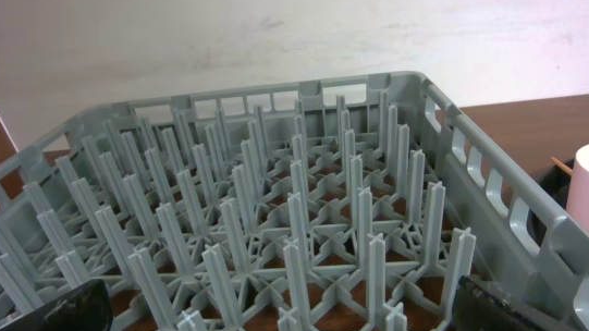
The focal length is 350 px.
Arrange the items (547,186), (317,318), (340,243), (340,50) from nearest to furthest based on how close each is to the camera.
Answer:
(317,318) < (340,243) < (547,186) < (340,50)

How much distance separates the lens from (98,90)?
1.982ft

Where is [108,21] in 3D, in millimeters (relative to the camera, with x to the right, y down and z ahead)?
(-293, -227, 549)

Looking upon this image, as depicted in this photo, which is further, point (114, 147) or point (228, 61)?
point (228, 61)

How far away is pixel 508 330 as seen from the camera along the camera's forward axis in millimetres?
73

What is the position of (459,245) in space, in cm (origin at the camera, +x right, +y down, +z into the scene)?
(10.1, 4.9, 21.6)

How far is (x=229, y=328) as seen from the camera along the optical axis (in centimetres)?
25.9

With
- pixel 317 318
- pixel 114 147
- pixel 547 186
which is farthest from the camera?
pixel 114 147

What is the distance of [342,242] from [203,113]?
0.304 m

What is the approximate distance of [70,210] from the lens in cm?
42.6

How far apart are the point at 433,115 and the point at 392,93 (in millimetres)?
78

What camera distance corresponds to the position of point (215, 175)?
0.457 metres

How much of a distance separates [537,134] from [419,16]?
24.0 centimetres

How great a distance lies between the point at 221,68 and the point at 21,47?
1.088 ft

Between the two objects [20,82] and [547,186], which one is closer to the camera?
[547,186]

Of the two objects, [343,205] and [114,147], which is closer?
[343,205]

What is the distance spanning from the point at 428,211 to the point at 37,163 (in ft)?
1.421

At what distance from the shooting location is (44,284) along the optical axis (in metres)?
0.317

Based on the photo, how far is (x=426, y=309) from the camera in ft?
0.876

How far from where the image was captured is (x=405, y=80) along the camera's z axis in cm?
48.6

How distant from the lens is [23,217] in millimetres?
374

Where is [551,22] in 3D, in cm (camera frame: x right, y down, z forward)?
(39.0, -21.8, 54.6)

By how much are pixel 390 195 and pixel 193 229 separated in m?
0.218
